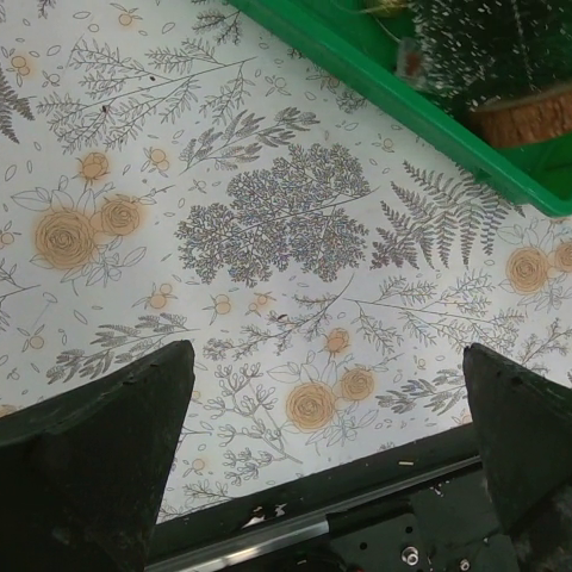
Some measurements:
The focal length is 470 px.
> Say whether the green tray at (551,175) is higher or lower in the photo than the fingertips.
Higher.
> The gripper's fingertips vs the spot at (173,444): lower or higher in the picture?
Higher.
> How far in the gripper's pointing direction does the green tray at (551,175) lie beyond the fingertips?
About 22.3 cm.
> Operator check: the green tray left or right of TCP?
Right.
